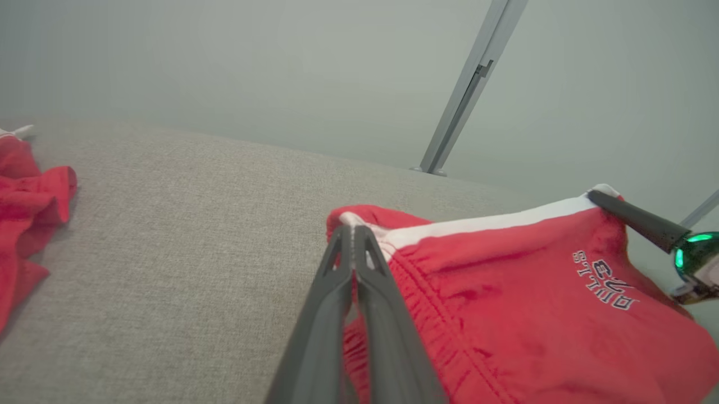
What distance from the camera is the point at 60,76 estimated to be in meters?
0.48

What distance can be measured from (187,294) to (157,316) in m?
0.02

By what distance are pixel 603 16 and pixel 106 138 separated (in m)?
0.85

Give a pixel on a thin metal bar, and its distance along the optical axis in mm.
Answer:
(466,95), 608 mm

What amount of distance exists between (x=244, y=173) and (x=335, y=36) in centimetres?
38.2

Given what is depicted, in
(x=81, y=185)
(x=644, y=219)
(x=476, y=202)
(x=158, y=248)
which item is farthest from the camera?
(x=476, y=202)

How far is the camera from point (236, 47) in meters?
0.49

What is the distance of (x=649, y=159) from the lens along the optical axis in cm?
75.5

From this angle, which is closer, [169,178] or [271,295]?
[271,295]

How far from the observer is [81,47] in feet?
1.51

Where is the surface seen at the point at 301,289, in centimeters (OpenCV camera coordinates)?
(-3.6, 4.7, 17.1)

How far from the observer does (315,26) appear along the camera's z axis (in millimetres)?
489

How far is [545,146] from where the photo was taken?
702 millimetres

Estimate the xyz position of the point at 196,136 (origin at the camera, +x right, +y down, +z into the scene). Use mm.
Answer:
(-185, -89, 312)

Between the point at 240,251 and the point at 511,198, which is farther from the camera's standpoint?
the point at 511,198

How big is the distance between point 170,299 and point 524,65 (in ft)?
2.36

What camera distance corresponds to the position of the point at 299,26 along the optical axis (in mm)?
486

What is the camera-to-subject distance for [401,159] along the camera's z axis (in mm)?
683
